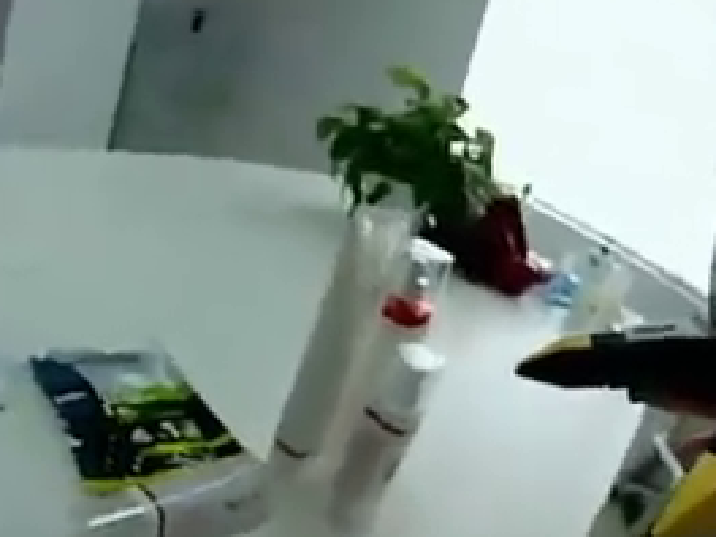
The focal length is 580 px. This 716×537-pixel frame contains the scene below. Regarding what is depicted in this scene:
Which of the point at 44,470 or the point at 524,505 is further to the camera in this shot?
the point at 524,505

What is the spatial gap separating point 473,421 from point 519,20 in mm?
2438

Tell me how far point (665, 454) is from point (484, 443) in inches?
40.63

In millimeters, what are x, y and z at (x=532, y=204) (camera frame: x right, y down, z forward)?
(791, -309, 2504)

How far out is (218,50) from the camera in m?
3.286

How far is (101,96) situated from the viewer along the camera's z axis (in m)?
2.883

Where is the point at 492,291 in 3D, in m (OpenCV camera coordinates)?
(0.275, 0.037, 1.156)

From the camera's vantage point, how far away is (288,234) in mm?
974

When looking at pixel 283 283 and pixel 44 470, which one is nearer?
pixel 44 470

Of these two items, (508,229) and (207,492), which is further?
(508,229)

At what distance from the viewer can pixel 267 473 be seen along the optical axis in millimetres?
325

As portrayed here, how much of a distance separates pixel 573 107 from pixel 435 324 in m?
2.012

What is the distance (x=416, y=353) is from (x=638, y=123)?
2393 millimetres

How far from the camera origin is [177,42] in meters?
3.430

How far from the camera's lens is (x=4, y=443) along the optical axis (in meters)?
0.288

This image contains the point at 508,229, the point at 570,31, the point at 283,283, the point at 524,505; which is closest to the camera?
the point at 524,505

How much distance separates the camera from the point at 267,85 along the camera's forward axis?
315.7cm

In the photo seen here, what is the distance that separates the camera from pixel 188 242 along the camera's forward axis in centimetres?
75.9

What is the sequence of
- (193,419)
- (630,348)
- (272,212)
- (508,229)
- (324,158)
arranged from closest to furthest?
(630,348), (193,419), (272,212), (508,229), (324,158)

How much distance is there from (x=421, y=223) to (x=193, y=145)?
2.602 m

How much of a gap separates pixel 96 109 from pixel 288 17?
1188 millimetres

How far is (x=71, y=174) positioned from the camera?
3.095 feet

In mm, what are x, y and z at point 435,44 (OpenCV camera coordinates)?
(429, -1101, 2681)
